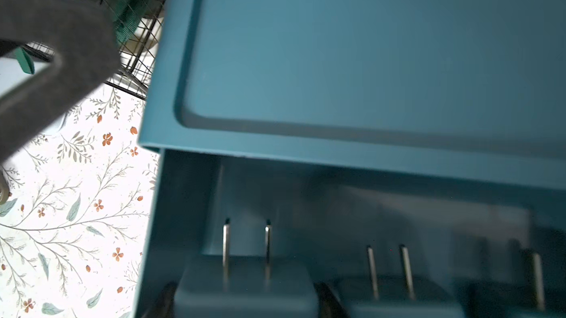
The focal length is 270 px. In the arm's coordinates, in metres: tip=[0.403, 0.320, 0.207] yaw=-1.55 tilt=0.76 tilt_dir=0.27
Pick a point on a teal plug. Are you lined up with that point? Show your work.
Teal plug: at (244, 315)
Where the gripper would land if lowered straight down: (252, 298)
Error right in the image ≈ 0.003 m
Error up in the image ≈ 0.002 m
Image right, in the arm's axes = (cos(yaw), sin(yaw)) = (cos(-1.55), sin(-1.55)) = (0.021, -1.000)
Image up, in the arm's axes = (-sin(yaw), cos(yaw)) = (1.000, 0.021)
Move = error right * image right + error up * image up = 0.003 * (0.021, -1.000) + 0.002 * (1.000, 0.021) = (0.002, -0.003) m
Goal = tip + move = (0.403, 0.320) + (0.002, -0.003) = (0.405, 0.317) m
Distance to move = sqrt(0.002^2 + (-0.003)^2) = 0.004 m
Lined up (within 0.02 m)? 0.004 < 0.02, so yes
